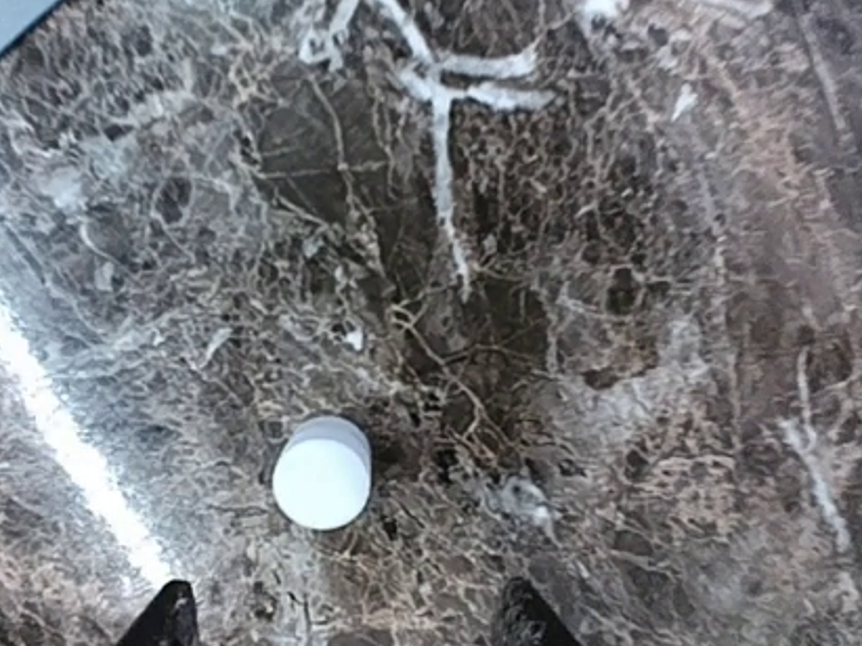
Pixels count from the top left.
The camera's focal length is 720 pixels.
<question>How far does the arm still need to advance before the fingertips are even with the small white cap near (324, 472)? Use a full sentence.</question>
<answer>Only counting the approach direction, the small white cap near (324, 472) is forward of the fingertip plane by 46 mm.</answer>
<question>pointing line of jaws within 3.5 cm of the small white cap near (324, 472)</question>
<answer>Yes</answer>
